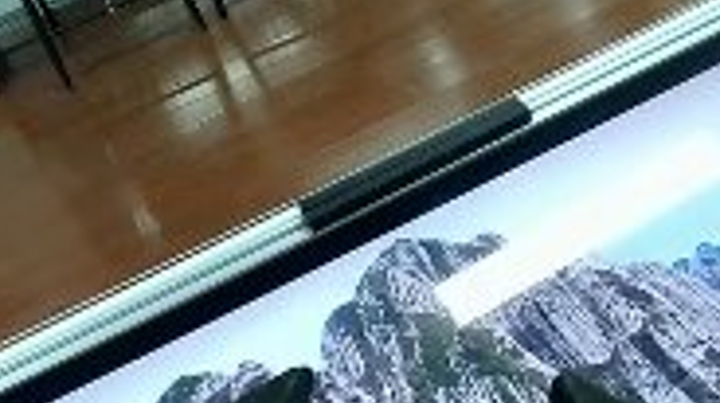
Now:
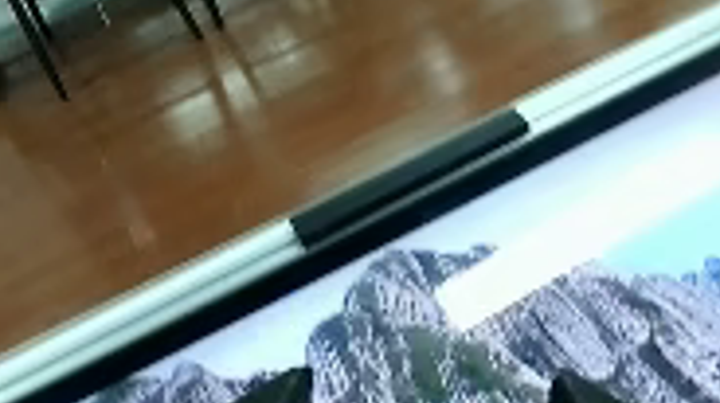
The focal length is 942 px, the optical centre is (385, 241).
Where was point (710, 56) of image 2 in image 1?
[705, 54]
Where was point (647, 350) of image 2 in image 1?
[641, 338]
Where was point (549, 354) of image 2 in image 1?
[550, 340]
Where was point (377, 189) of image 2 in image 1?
[384, 180]
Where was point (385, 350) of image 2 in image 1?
[397, 335]
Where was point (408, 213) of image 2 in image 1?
[414, 203]
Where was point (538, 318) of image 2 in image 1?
[539, 307]
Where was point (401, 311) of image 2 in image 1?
[411, 299]
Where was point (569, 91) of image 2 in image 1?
[569, 86]
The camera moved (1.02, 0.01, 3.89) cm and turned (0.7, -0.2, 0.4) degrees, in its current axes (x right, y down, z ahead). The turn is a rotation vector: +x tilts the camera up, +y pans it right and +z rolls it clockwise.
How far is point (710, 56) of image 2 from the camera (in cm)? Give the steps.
Match in image 1: (705, 54)
Lens distortion: small
With the camera's turn undone = (705, 54) rotated by (-0.7, 0.2, -0.4) degrees = (707, 63)
Parallax in y = 63 - 56 = 7 px, too small to triangulate
Depth ≈ 102.4 cm
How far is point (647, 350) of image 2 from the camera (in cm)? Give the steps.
Match in image 1: (641, 338)
Lens distortion: small
With the camera's turn undone = (641, 338) rotated by (-0.7, 0.2, -0.4) degrees = (646, 348)
Parallax in y = 348 - 350 = -2 px, too small to triangulate
Depth ≈ 76.6 cm
